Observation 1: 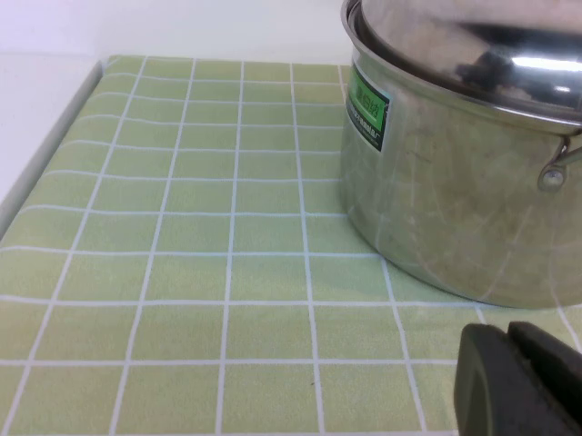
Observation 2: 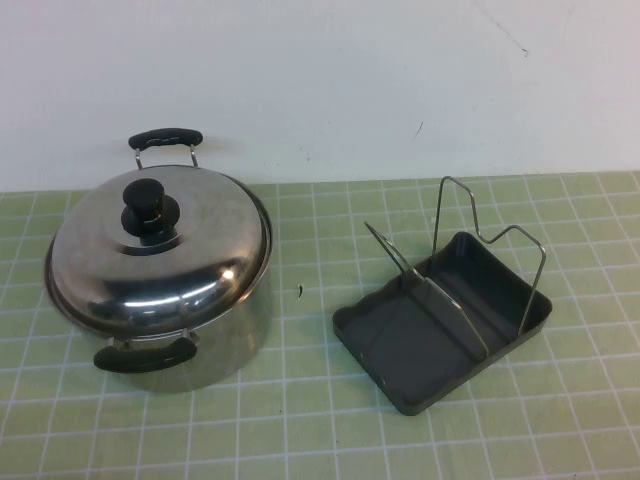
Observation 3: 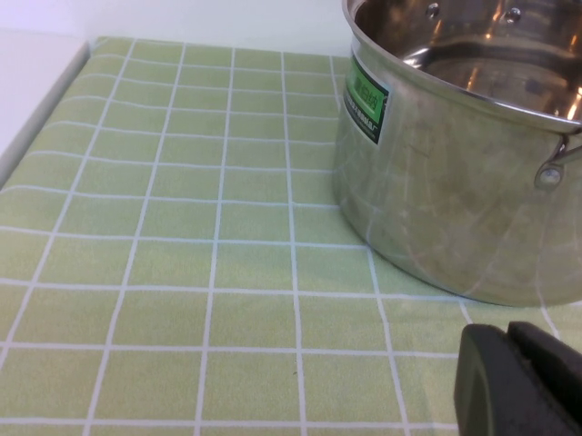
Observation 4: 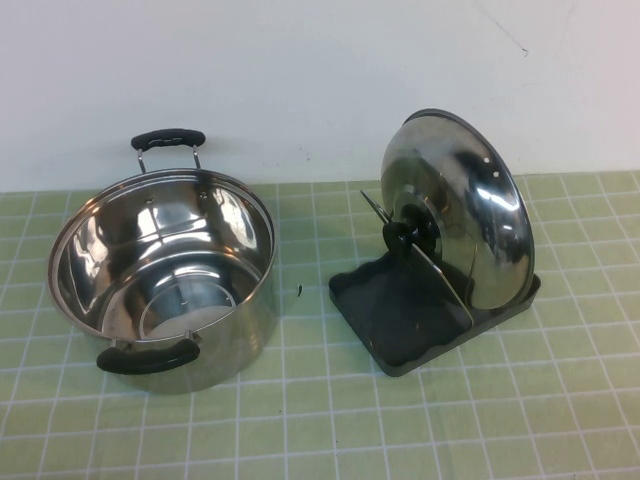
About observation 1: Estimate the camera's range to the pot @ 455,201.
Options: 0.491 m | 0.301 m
0.301 m
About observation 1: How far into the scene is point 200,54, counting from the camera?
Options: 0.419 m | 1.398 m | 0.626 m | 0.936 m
0.626 m
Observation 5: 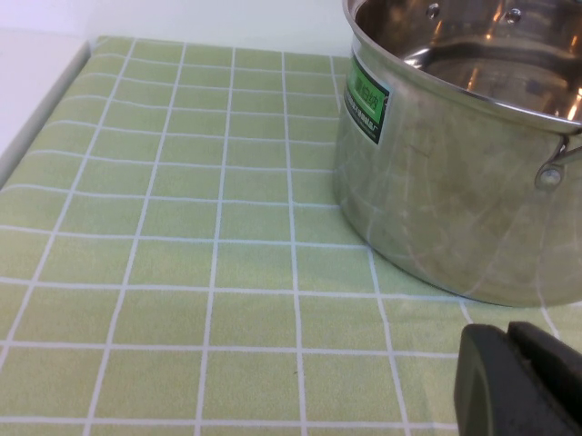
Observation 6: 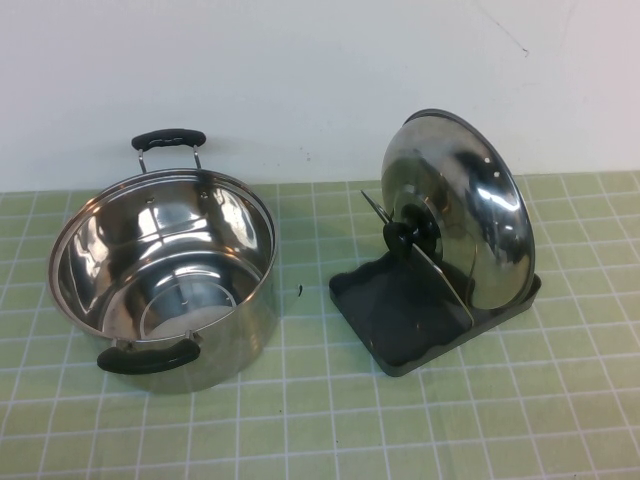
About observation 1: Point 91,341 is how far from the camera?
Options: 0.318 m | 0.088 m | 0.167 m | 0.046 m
0.318 m
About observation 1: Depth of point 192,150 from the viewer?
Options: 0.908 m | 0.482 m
0.482 m
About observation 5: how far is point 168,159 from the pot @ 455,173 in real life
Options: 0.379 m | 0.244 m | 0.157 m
0.244 m
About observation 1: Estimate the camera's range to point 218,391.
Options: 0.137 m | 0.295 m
0.295 m
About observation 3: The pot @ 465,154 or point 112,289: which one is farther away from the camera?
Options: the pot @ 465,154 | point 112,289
point 112,289
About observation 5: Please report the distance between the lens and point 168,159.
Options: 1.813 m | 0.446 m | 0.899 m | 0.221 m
0.446 m
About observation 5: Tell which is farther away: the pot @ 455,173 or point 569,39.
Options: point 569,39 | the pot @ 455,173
point 569,39
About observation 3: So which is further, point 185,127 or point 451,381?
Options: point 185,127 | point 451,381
point 185,127
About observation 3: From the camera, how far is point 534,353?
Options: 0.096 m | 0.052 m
0.096 m
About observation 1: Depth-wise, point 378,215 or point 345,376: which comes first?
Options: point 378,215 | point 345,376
point 345,376
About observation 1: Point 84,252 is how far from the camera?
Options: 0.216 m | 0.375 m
0.375 m
